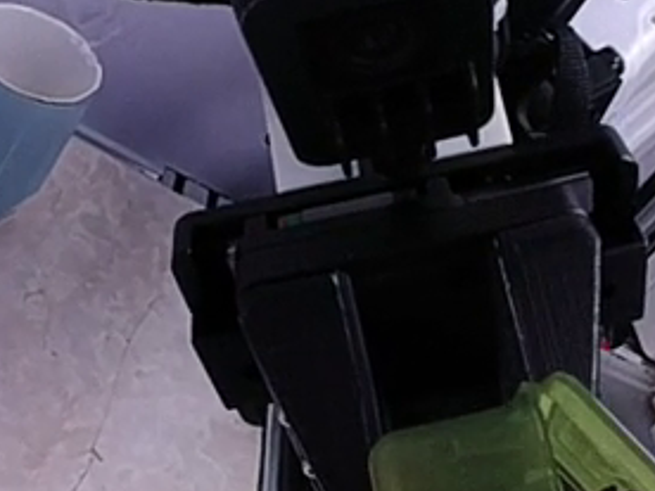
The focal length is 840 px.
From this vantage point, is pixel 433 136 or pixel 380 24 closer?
pixel 380 24

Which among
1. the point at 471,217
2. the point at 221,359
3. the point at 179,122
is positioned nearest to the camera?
the point at 471,217

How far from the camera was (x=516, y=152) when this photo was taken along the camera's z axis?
0.565ft

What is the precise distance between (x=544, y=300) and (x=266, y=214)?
0.060 metres

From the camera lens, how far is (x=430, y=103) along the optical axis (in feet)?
0.425

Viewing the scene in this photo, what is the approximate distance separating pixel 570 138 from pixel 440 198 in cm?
3.3

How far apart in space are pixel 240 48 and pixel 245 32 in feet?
1.778

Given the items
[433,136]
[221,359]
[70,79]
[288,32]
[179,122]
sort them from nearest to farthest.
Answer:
1. [288,32]
2. [433,136]
3. [221,359]
4. [70,79]
5. [179,122]

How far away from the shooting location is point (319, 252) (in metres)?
0.161

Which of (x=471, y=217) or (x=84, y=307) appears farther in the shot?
(x=84, y=307)

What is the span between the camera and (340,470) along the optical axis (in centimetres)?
14.2

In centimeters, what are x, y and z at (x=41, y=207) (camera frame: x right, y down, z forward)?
(-18.3, -2.1, 51.8)

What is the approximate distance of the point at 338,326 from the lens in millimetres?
152

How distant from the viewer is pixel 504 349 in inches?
5.87

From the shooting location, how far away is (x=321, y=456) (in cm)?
14.4

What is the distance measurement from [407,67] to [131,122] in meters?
0.586

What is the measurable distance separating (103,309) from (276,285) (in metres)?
0.359

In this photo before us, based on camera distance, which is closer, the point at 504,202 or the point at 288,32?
the point at 288,32

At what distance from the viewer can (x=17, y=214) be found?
1.647 ft

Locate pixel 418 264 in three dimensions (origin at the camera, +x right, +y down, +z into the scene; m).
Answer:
(0.017, 0.004, 0.160)

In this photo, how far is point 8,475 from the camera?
382 mm

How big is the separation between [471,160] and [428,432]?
0.292ft

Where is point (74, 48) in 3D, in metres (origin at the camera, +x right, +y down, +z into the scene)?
(-0.147, -0.111, 0.461)
